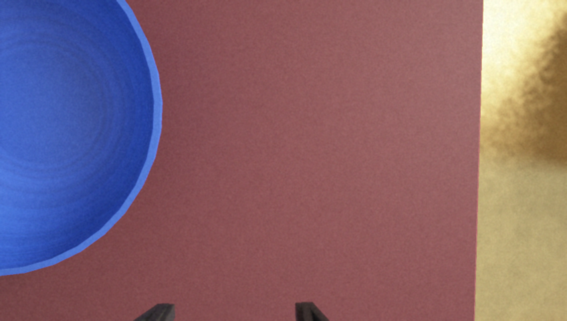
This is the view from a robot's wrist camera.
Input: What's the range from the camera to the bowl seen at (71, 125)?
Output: 207 mm.
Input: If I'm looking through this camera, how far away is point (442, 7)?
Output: 215 mm.
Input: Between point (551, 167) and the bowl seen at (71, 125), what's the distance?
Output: 1064 mm.
